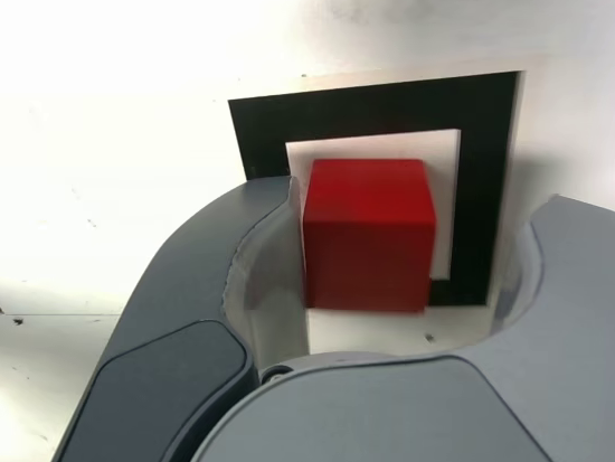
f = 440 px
Compute the depth of the spot at (467, 177) in camera coordinates. In mm, please.
163
which is nearer, the spot at (389, 252) or the spot at (90, 232)
spot at (389, 252)
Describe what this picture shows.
A grey robot gripper is positioned around a red cube that sits over a black square outline on a white surface.
the spot at (234, 177) further from lens than the spot at (549, 8)
yes
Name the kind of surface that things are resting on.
A white, slightly scuffed flat surface
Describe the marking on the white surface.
It is a thick black square outline with a white center.
